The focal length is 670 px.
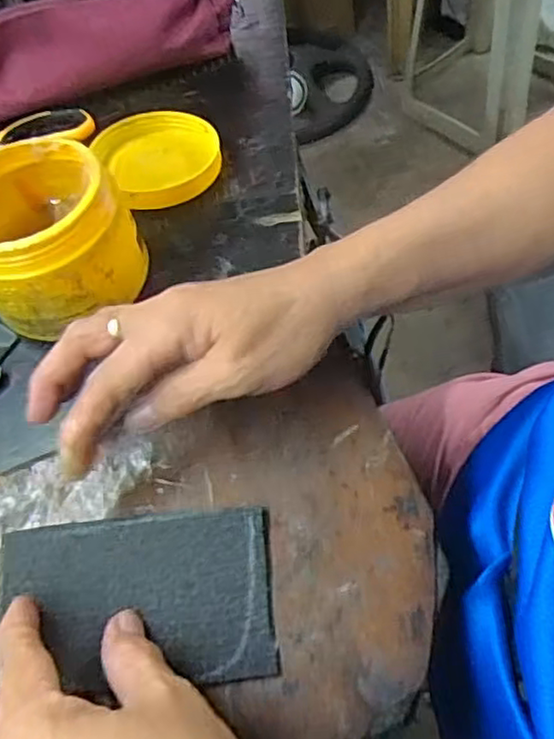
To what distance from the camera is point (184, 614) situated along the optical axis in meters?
0.300

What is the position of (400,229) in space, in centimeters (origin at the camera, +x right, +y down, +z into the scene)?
(6.1, -6.9, 31.8)

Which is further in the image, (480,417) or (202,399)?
(480,417)

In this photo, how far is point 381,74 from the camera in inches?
64.22

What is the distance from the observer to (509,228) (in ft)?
1.052

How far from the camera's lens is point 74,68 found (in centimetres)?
52.9

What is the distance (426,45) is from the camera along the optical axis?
5.459 feet

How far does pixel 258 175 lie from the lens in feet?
1.521

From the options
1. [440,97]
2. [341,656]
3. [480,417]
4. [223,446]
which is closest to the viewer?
[341,656]

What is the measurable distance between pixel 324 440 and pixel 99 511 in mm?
111

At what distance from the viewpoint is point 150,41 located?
52.2 centimetres

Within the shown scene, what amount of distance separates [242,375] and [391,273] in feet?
0.281

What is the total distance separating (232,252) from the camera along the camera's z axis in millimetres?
430

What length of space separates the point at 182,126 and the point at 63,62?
12.2 centimetres

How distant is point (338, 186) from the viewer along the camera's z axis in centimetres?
143.1

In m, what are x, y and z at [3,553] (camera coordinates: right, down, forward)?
(-0.124, 0.082, 0.327)

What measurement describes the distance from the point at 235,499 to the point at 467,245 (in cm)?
16.5

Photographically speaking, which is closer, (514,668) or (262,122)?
(514,668)

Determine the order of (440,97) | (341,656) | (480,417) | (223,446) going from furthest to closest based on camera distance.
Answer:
(440,97) → (480,417) → (223,446) → (341,656)

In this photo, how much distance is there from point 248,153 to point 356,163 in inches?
40.70

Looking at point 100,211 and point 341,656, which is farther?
point 100,211

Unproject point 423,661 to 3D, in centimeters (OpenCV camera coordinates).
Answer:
(5.9, 11.5, 28.0)

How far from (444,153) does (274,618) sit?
132.2 centimetres
